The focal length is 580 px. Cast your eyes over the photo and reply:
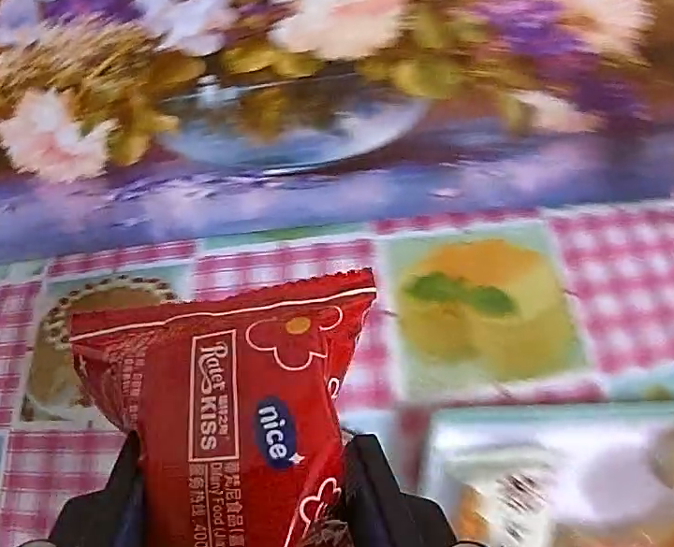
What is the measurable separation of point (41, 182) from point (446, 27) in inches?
11.52

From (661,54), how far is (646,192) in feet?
0.349

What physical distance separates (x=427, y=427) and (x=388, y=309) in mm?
82

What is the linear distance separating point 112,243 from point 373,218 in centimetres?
19.2

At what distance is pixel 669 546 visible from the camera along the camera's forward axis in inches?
8.80

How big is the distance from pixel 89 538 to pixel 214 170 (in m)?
0.316

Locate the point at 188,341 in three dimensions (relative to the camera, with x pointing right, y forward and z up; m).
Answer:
(-0.030, 0.115, -0.014)

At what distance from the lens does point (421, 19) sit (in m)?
0.312

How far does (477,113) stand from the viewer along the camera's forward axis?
350 mm

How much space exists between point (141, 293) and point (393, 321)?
17.2 cm

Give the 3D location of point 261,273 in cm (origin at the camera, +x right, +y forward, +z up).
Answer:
(-5.0, 38.2, 0.0)

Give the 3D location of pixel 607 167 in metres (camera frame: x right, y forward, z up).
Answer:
(0.194, 0.373, 0.075)

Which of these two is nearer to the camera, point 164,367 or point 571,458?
point 164,367

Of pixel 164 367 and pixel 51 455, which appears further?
pixel 51 455

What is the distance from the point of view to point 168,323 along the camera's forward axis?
0.125 metres

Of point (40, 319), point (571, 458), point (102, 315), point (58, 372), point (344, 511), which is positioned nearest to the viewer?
point (344, 511)

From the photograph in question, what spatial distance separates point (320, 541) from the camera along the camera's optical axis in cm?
9.9

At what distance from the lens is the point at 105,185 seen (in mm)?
373

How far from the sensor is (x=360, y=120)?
35.2cm

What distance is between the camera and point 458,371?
328 mm

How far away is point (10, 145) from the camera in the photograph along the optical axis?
348mm

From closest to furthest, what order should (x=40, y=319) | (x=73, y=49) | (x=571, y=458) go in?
(x=571, y=458) < (x=73, y=49) < (x=40, y=319)

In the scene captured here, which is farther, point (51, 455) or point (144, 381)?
point (51, 455)
